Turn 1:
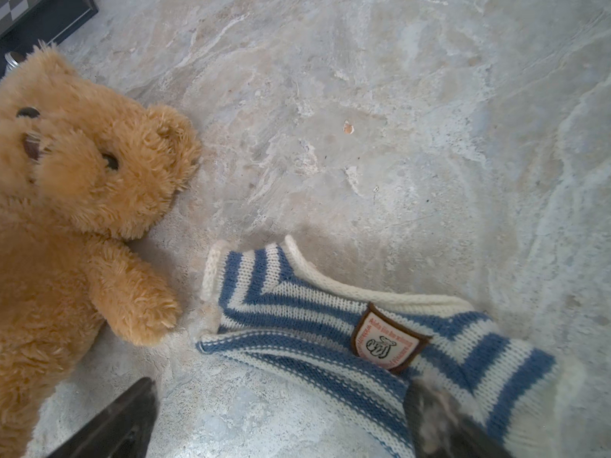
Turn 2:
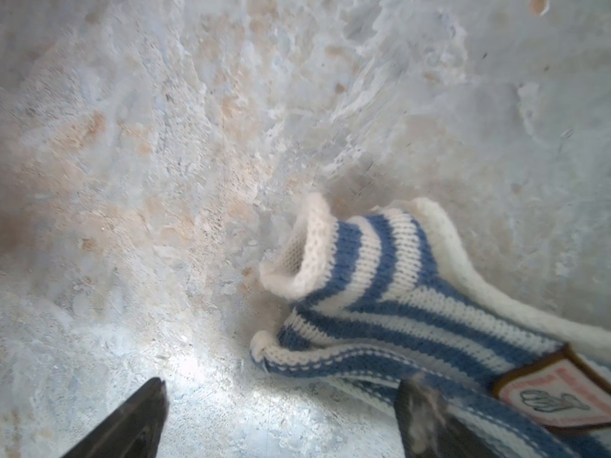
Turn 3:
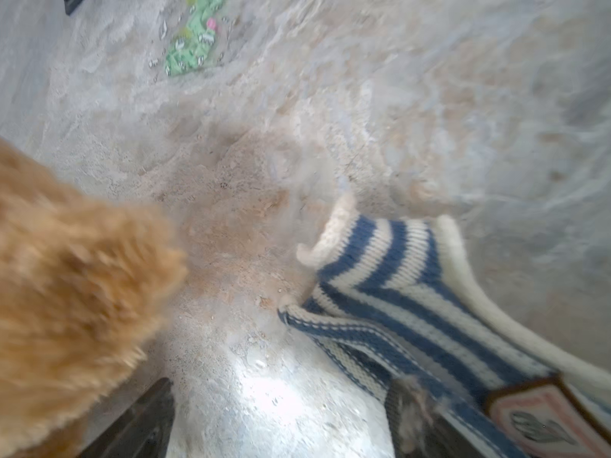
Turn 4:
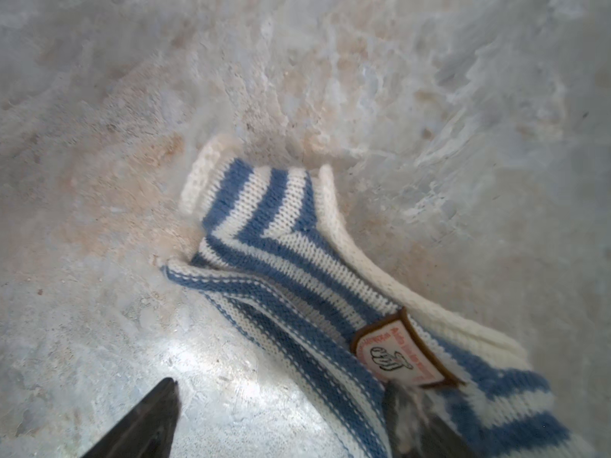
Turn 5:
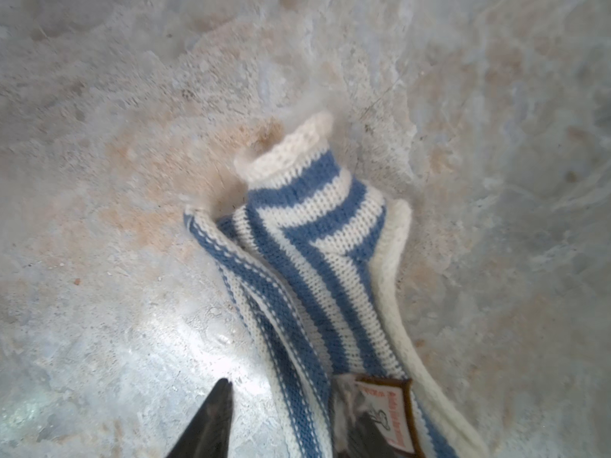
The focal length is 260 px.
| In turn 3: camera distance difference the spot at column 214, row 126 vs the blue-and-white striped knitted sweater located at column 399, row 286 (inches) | 3.1 |
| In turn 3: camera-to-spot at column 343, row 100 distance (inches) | 6.6 |
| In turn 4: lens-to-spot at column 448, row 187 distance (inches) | 5.1 |
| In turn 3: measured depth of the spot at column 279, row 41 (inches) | 7.5 |
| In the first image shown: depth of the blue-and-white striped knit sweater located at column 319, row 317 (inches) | 6.2 |
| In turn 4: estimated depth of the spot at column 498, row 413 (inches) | 3.9 |
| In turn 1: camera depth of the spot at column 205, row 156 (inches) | 9.0 |
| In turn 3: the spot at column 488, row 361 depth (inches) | 4.4 |
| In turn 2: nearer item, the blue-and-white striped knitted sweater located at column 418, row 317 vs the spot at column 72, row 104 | blue-and-white striped knitted sweater located at column 418, row 317 |
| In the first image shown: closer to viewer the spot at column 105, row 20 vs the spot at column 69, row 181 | spot at column 69, row 181 |
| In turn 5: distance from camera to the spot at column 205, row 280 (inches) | 4.9 |
